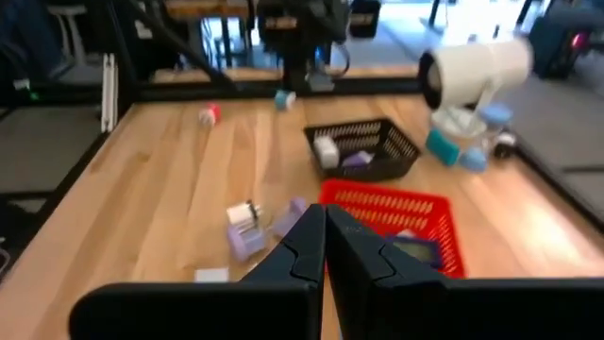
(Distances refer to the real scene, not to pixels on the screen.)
Q1. What is the Euclidean distance between the point at (538, 136) and the point at (523, 90)?
A1. 77.4 cm

Q2. What is the Euclidean distance between the point at (118, 218) and the point at (45, 101)?
A2. 45.0 cm

Q3. What is the Euclidean distance between the point at (353, 130) and the point at (208, 69)?
A3. 33.6 cm

